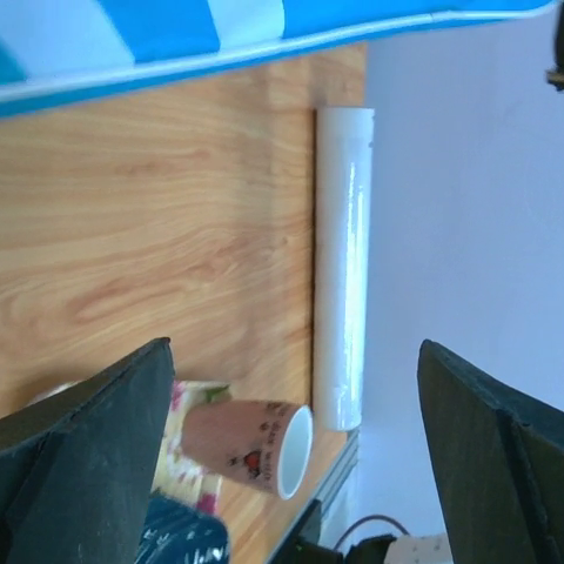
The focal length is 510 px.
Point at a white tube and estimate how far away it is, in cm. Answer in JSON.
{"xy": [342, 122], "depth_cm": 55.4}
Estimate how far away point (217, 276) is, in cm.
42.9
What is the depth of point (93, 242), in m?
0.297
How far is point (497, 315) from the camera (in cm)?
78.9
